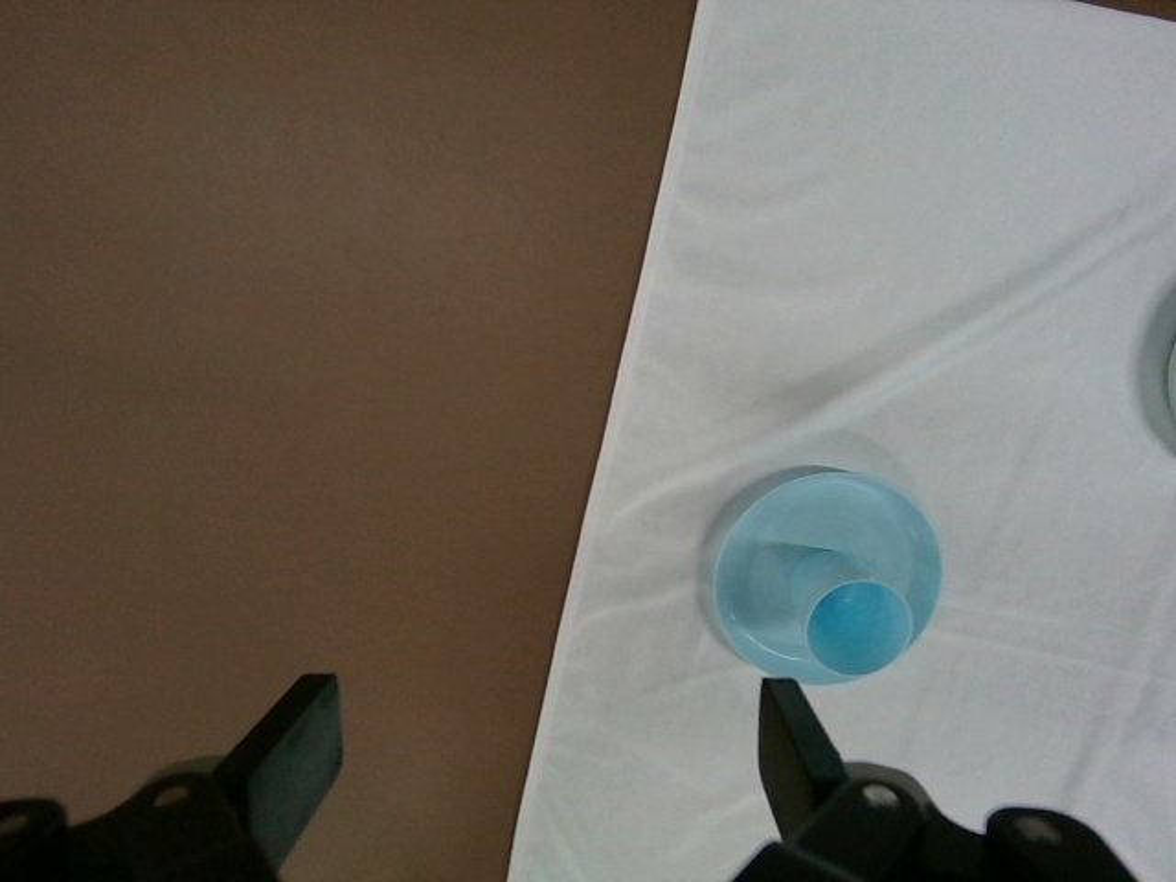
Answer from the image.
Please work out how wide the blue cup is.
0.077 m or so.

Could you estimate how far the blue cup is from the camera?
Its depth is about 0.539 m.

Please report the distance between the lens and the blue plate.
Roughly 0.581 m.

